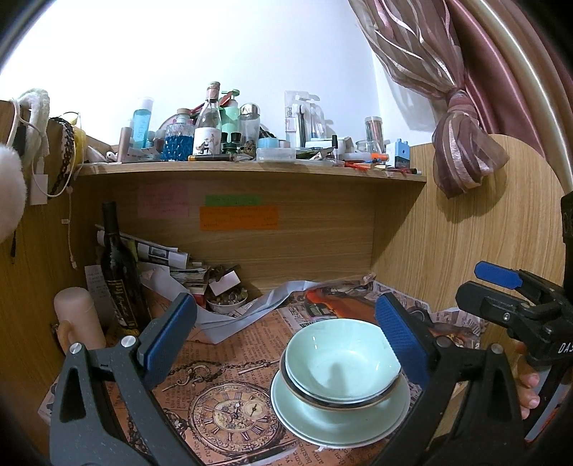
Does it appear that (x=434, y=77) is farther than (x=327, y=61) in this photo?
No

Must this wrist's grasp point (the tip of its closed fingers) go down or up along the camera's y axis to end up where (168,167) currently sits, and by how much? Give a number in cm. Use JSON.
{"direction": "up", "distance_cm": 13.5}

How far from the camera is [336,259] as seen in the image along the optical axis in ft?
2.173

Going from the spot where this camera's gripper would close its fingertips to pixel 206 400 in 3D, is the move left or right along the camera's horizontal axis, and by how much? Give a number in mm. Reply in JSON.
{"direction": "left", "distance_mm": 115}

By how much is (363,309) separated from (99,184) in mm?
754

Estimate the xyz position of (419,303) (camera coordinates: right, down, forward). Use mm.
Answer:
(345, 185, 468)

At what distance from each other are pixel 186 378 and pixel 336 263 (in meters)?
0.526

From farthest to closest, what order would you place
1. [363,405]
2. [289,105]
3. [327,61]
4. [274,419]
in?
[327,61] → [289,105] → [274,419] → [363,405]

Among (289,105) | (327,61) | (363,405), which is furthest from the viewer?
(327,61)

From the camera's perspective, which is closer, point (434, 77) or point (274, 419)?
point (274, 419)

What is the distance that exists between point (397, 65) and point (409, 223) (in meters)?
0.405

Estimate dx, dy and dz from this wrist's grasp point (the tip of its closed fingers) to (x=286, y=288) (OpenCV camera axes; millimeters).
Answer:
(3, 130, 489)

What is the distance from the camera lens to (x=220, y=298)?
49.5cm

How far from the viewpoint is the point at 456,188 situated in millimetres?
300

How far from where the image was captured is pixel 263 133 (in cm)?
46.5

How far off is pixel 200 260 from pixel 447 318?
2.068 ft

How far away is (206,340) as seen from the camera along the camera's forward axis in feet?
1.227

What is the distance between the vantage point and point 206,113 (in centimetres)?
34.6

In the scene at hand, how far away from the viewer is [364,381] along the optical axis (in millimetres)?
224

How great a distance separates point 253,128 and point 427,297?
57.4 cm

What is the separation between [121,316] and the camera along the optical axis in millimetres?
289

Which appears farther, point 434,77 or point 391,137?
point 391,137

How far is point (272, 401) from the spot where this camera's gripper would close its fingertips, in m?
0.203

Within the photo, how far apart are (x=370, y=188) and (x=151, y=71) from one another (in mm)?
781

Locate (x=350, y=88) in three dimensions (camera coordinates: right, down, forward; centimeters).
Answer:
(21.7, -47.9, 60.7)

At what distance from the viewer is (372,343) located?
0.875 feet

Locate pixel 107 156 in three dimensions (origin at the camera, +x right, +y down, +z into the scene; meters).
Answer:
(-0.334, -0.140, 0.294)
